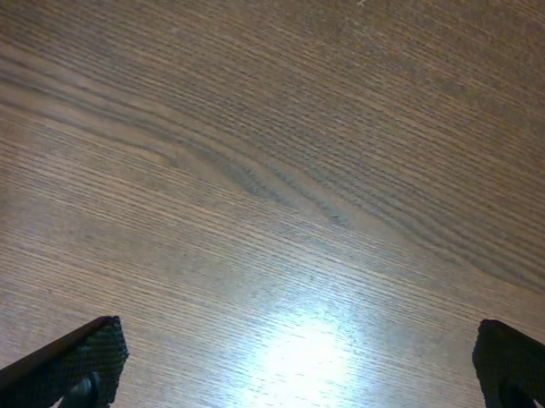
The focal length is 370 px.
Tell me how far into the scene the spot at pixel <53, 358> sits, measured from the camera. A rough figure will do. It's 0.07 metres away.
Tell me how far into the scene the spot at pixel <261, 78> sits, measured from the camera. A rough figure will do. It's 0.19 metres away.
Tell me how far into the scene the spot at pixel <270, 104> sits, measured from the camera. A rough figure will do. It's 0.19 metres away.
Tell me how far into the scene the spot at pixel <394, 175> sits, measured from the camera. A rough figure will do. It's 0.20 metres away.
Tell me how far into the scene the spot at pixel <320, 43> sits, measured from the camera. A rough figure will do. It's 0.18 metres away.
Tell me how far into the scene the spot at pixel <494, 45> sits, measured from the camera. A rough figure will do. It's 0.18 metres away.
